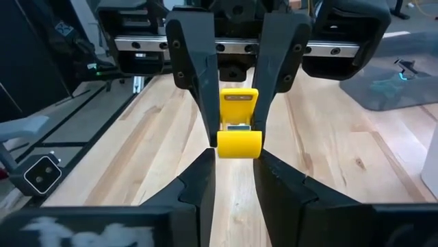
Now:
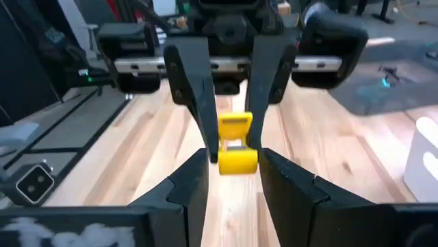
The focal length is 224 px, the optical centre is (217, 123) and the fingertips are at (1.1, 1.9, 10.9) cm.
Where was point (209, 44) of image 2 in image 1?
[215, 21]
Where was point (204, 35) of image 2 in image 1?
[210, 11]
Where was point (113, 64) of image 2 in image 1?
[114, 41]
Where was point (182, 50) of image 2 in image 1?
[185, 25]
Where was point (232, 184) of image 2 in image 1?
[239, 178]
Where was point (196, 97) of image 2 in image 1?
[197, 75]
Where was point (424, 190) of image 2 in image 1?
out of view
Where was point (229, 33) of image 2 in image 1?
[237, 11]
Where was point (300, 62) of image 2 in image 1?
[312, 47]
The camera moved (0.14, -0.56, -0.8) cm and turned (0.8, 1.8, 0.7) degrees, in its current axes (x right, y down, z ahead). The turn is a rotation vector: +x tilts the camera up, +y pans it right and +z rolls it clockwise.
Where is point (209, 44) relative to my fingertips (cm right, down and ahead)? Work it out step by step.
In image 1: (215, 21)
Lens distortion: small, but there's too little parallax to triangulate reliably
Estimated depth ~ 15.9 cm
Right of the camera = (x - centre x) * depth / focal length = (209 - 217) * 15.9 / 224 = -0.6 cm
Down from the camera = (y - centre y) * depth / focal length = (44 - 123) * 15.9 / 224 = -5.6 cm
From the fingertips = (right, down, depth) - fingertips = (-0.6, -5.6, 15.9) - (1.1, 1.9, 10.9) = (-1.7, -7.5, 5.0) cm
Is that point where the fingertips would close? no
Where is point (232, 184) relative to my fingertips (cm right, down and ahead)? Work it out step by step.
In image 1: (239, 178)
Lens distortion: small
Corrected for the turn = (239, 178) rotated by (-0.8, -1.8, -0.7) degrees = (233, 181)
Disparity in y = 181 - 184 = -3 px, too small to triangulate
Estimated depth ~ 31.6 cm
Right of the camera = (x - centre x) * depth / focal length = (232 - 217) * 31.6 / 224 = 2.1 cm
Down from the camera = (y - centre y) * depth / focal length = (184 - 123) * 31.6 / 224 = 8.6 cm
From the fingertips = (right, down, depth) - fingertips = (2.1, 8.6, 31.6) - (1.1, 1.9, 10.9) = (1.0, 6.7, 20.7) cm
Is that point where the fingertips would close? no
